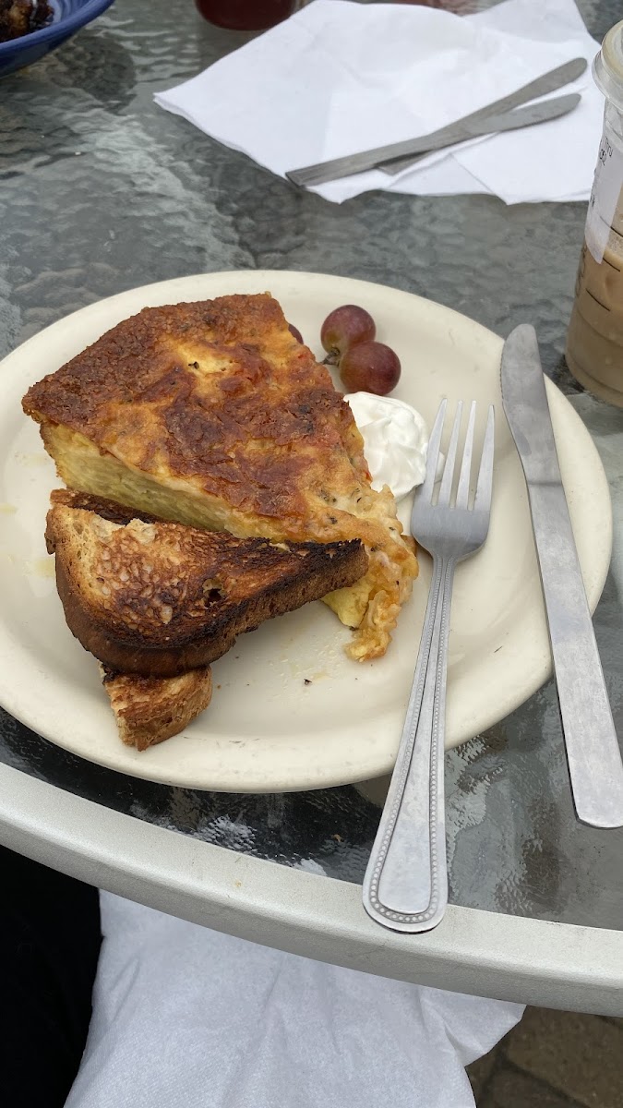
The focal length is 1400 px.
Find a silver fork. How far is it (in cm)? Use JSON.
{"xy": [422, 741], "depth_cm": 45.1}
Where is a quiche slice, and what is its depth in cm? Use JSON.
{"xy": [229, 439], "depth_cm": 52.5}
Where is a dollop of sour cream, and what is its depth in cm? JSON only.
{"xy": [391, 441], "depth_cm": 55.5}
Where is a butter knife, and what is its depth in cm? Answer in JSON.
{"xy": [450, 131], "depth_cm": 69.8}
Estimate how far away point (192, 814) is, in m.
0.48
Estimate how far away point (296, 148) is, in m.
0.70
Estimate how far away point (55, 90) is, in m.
0.74
